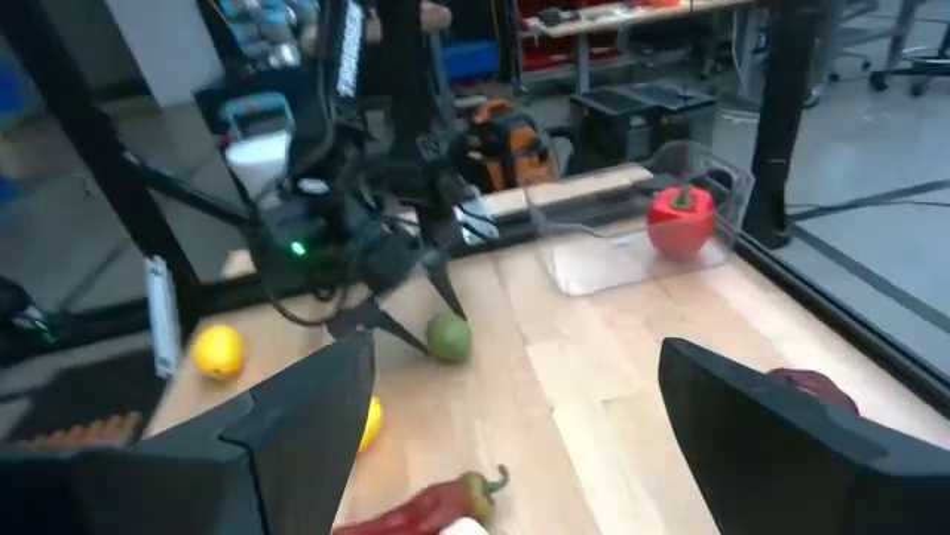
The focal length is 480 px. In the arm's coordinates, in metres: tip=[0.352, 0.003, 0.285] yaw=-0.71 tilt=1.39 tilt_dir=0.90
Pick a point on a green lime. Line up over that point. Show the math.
Green lime: at (447, 329)
Where the gripper would land: below the image
Offset right in the image: about -0.096 m
Offset up in the image: about 0.325 m
Image right, in the arm's axes = (cos(yaw), sin(yaw)) = (cos(-0.71), sin(-0.71)) = (0.758, -0.652)
Image up, in the arm's axes = (-sin(yaw), cos(yaw)) = (0.652, 0.758)
Move = offset right * image right + offset up * image up = -0.096 * (0.758, -0.652) + 0.325 * (0.652, 0.758) = (0.139, 0.309) m
Target = tip + move = (0.352, 0.003) + (0.139, 0.309) = (0.491, 0.312) m
Length of the move = sqrt(0.139^2 + 0.309^2) = 0.339 m
Lined up to begin with (within 0.02 m)? 0.339 >= 0.02, so no
